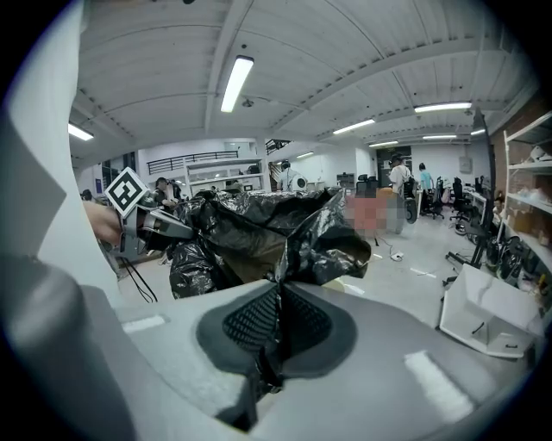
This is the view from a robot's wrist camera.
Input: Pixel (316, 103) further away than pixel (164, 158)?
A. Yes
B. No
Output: B
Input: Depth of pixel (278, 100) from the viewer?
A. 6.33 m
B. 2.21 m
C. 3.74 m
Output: B
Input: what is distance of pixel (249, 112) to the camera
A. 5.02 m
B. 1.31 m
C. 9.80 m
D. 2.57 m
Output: D
